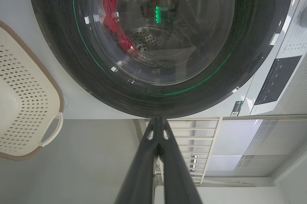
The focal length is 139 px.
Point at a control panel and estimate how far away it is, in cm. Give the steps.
Pixel: (277, 79)
Edge pixels: (263, 103), (288, 57)
Size in pixels = sqrt((288 - 263)**2 + (103 - 57)**2) = 52 px
Real size ~ 15.5 cm
Depth = focal length * real size / size in pixels = 139 * 15.5 / 52 = 41.4 cm
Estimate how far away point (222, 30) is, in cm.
31.3
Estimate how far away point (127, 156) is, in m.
1.49
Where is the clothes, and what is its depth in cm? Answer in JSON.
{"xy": [112, 16], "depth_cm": 35.4}
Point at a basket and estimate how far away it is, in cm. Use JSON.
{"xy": [33, 93], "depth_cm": 42.3}
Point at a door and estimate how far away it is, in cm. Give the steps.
Pixel: (70, 71)
Edge pixels: (57, 59), (265, 59)
Size in pixels = 265 - 57 = 208 px
Real size ~ 49.9 cm
Depth = focal length * real size / size in pixels = 139 * 49.9 / 208 = 33.3 cm
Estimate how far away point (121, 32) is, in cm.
39.0
